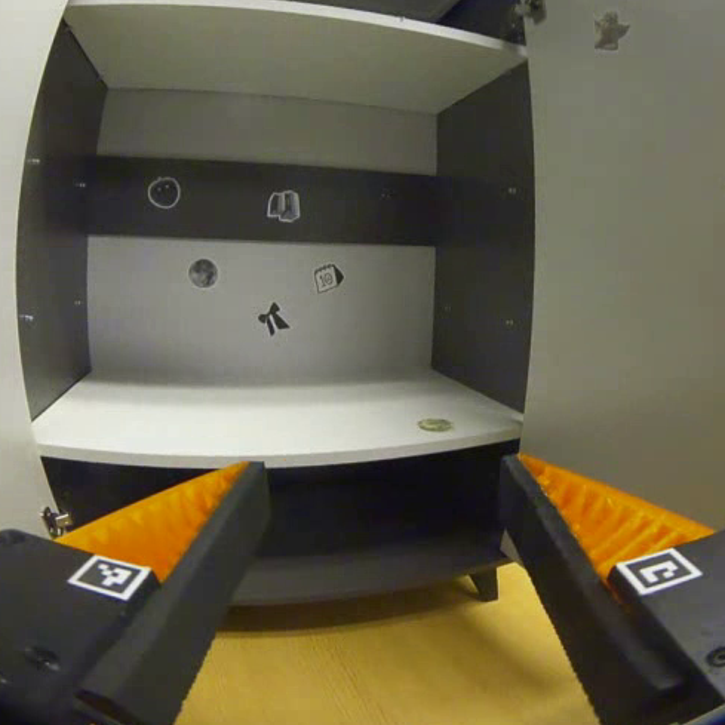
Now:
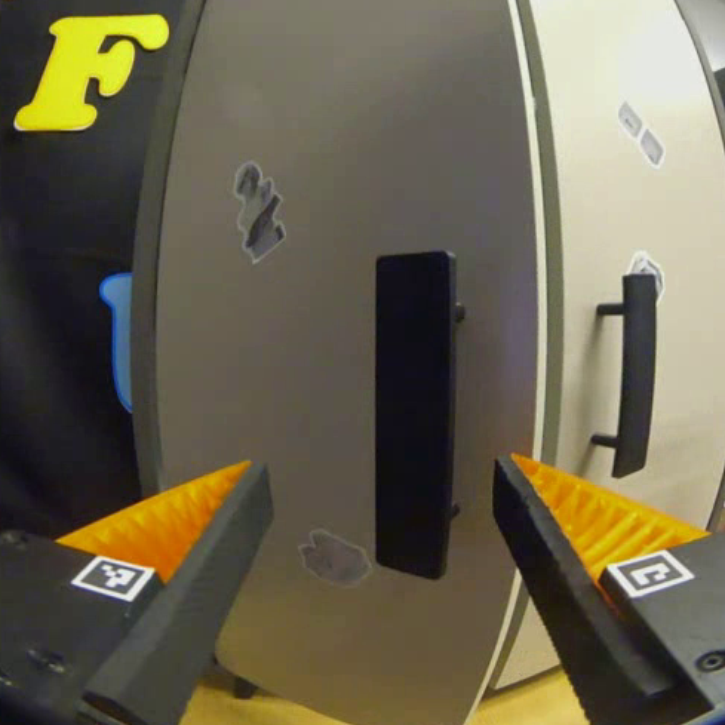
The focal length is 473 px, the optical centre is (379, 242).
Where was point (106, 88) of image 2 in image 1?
hidden
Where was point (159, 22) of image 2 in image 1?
out of view
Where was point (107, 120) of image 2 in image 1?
hidden
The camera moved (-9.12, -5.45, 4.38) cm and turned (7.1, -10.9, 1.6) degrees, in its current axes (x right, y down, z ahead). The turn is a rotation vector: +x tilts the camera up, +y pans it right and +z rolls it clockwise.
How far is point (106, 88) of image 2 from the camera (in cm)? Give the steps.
Same point in image 1: hidden, so can't triangulate
Estimated depth: about 81.7 cm
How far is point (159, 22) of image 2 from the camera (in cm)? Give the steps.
Same point in image 1: out of view, so can't triangulate
Estimated depth: about 88.6 cm
